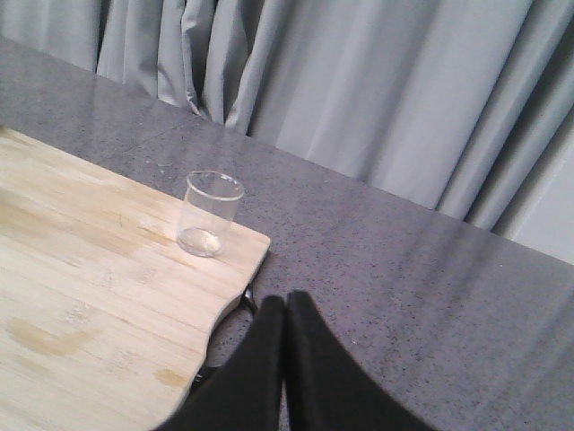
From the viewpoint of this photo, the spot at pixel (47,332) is 26.0 centimetres away.
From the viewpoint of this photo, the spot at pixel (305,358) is 8.2 centimetres away.
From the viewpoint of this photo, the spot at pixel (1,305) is 26.6 centimetres away.
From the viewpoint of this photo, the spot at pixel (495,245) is 68.2 centimetres away.
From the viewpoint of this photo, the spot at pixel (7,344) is 24.5 centimetres away.
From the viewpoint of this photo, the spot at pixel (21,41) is 79.0 centimetres away.
